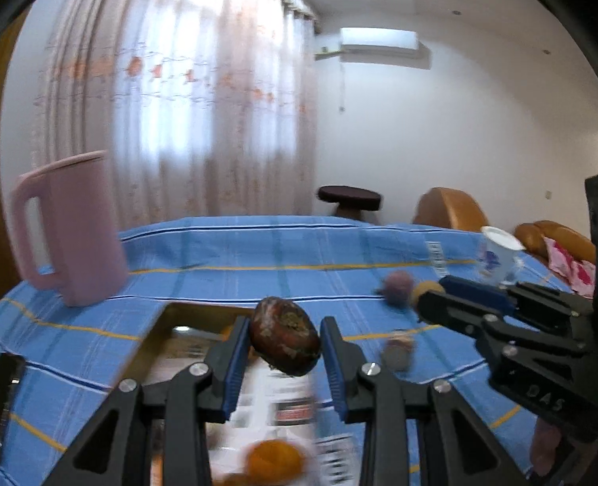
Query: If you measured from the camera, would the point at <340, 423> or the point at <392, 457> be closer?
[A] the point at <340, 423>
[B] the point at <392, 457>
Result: B
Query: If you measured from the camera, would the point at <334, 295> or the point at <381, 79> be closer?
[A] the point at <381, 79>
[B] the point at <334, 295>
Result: B
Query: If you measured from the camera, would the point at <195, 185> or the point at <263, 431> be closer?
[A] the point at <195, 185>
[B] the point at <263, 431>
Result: B
